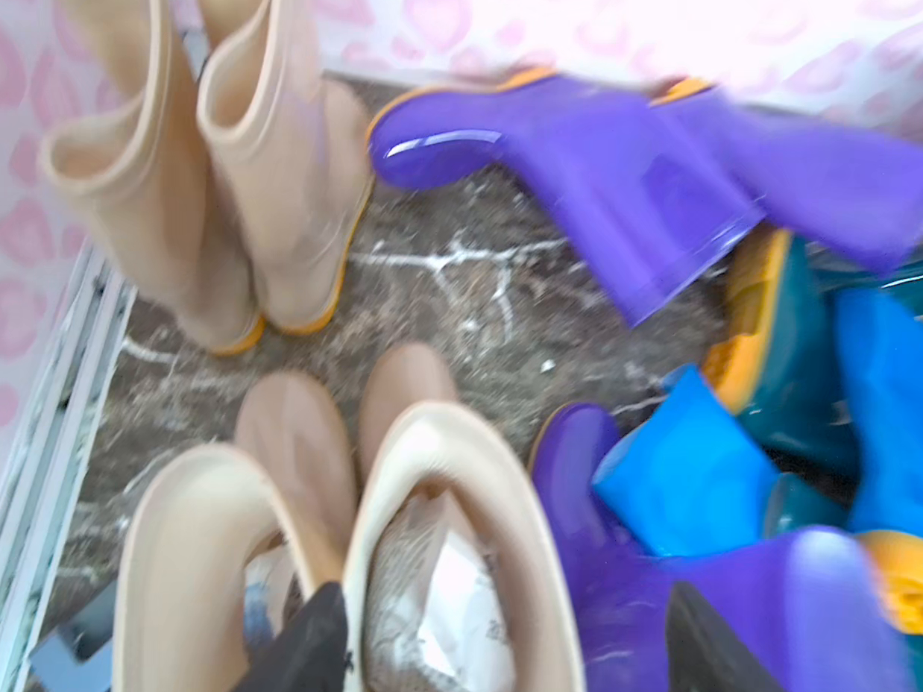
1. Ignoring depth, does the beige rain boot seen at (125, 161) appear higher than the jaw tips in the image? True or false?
True.
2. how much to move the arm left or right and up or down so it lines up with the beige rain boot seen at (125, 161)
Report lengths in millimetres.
Left by 141 millimetres / up by 54 millimetres.
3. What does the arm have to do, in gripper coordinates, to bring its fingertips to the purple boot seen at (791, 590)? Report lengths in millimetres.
Right by 105 millimetres / down by 75 millimetres / forward by 59 millimetres.
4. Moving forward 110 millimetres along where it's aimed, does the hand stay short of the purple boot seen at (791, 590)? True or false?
False.
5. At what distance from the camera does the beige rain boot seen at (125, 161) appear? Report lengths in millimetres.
~187 millimetres.
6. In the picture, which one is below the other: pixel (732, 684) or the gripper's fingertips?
Pixel (732, 684).
